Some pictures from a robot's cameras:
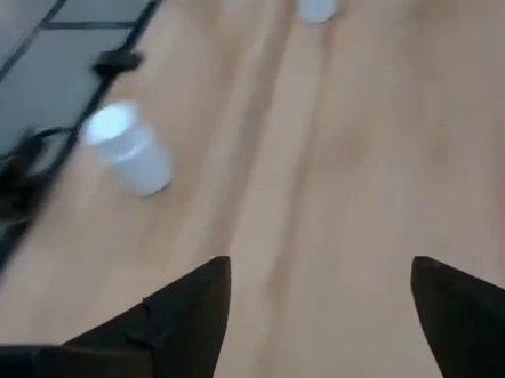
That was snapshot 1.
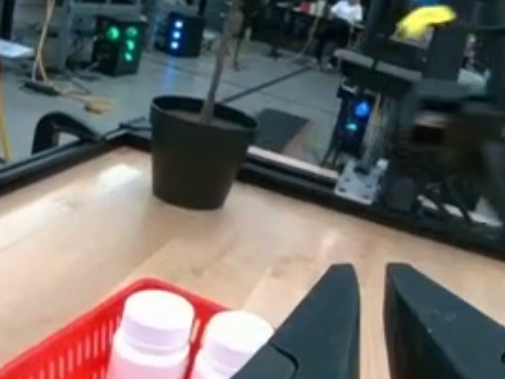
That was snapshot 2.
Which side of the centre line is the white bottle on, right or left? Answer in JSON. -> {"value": "left"}
